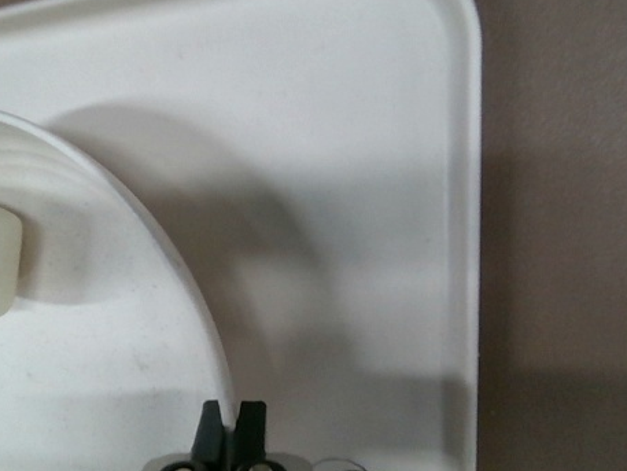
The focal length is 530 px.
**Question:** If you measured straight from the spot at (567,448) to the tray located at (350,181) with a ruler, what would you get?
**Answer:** roughly 0.097 m

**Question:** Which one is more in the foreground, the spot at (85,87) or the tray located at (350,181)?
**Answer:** the tray located at (350,181)

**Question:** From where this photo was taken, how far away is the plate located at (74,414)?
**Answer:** roughly 0.200 m

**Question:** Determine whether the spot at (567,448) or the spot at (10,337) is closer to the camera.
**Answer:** the spot at (567,448)

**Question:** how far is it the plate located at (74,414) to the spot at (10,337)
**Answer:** roughly 0.042 m

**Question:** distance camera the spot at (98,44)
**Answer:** roughly 0.189 m

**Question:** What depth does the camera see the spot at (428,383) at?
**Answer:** roughly 0.163 m

